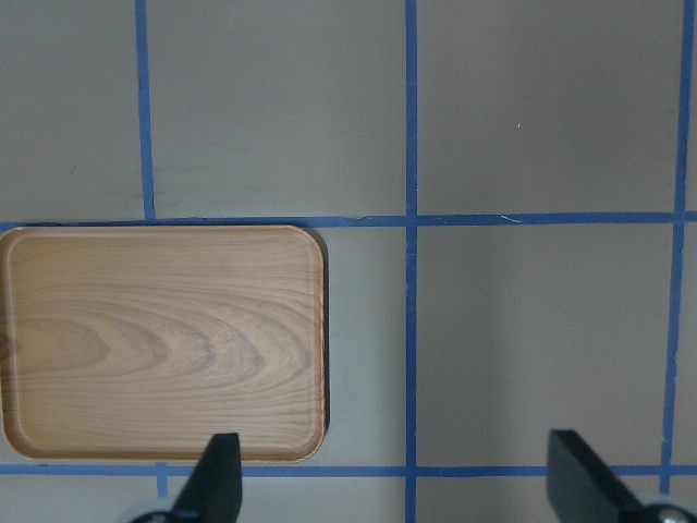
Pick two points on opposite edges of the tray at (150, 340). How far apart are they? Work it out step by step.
Actual size ≈ 22.5 cm
Edges: (163, 227), (163, 459)
Size in pixels = 459 − 227 = 232 px
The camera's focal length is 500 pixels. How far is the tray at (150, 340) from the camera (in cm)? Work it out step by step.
Distance = focal length × actual size / size in pixels = 500 × 22.5 / 232 = 48.5 cm
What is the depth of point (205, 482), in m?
0.121
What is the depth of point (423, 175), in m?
0.463
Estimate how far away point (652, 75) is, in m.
0.449
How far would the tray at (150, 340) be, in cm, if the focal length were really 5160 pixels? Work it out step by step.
Distance = focal length × actual size / size in pixels = 5160 × 22.5 / 232 = 500.4 cm
